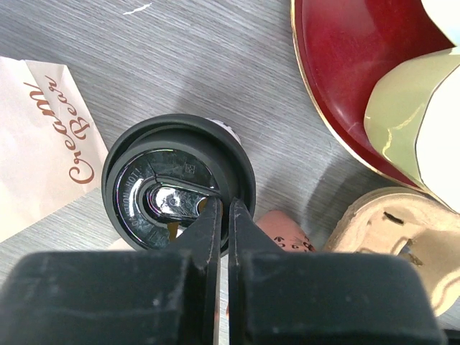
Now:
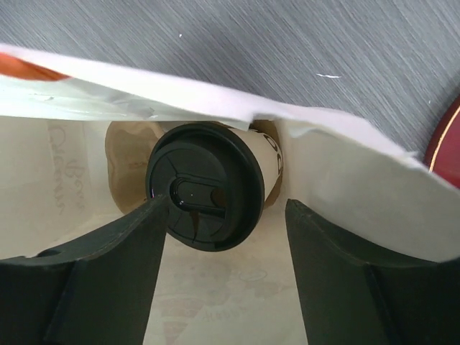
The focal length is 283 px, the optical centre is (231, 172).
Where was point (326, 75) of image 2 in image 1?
[135, 10]
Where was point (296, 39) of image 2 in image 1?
out of view
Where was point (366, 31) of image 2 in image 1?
out of view
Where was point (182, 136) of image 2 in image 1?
moved
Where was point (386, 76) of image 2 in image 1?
out of view
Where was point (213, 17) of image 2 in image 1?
out of view
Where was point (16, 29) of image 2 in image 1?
out of view
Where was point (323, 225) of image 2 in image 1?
on the gripper
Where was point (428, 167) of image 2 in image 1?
[300, 64]
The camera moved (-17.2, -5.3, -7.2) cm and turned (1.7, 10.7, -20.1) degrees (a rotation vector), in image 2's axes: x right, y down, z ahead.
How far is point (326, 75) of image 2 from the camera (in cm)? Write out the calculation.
Match in image 1: (135, 10)
Lens distortion: small
Without the rotation = (135, 10) rotated by (-1.7, -10.7, 20.1) degrees = (141, -22)
Disparity in x = 141 - 326 = -185 px
Pixels from centre = 141 - 231 = -90 px
Depth = (focal length * move right - pixels from centre * move ahead) / disparity = (283 * (-17.2) - (-90) * (-7.2)) / (-185) = (-4867.6 - 648) / (-185) = -5515.6 / (-185) = 29.8 cm
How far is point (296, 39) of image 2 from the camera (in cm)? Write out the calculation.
Match in image 1: out of view, so can't triangulate
Depth ~ 28.7 cm
